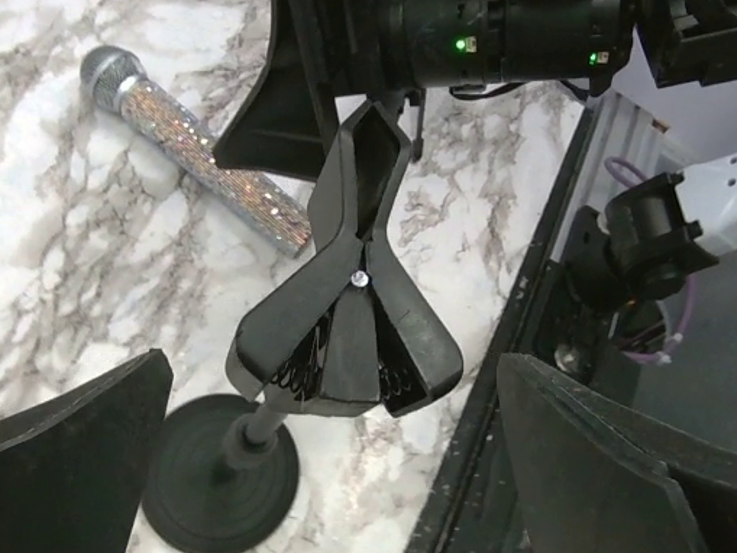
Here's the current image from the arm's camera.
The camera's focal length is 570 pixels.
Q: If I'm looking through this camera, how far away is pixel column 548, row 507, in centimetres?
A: 10.9
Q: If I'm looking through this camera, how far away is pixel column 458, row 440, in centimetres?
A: 46.5
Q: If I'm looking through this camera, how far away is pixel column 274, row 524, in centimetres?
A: 38.4
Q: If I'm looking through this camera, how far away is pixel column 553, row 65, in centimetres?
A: 26.3
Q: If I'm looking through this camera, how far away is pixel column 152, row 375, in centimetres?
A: 13.5
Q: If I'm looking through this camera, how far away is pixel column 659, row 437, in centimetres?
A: 8.9
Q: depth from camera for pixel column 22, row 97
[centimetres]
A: 46.1
